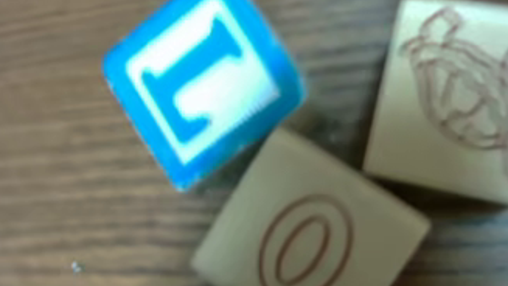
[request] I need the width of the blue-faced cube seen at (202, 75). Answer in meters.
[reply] 0.030m
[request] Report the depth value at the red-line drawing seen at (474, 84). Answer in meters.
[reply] 0.078m
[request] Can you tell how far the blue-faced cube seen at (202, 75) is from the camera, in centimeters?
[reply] 9.0cm
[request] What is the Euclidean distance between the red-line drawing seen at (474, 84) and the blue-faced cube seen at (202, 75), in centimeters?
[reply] 4.5cm
